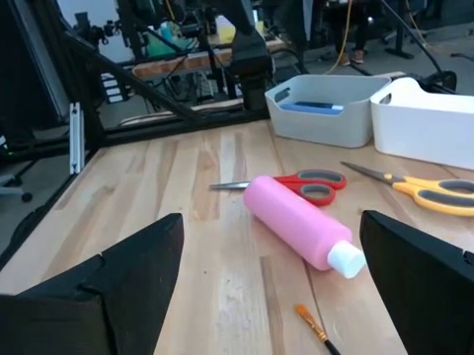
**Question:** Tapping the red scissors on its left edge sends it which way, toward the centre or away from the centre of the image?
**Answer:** Away from the centre.

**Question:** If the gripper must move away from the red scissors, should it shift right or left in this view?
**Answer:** Left.

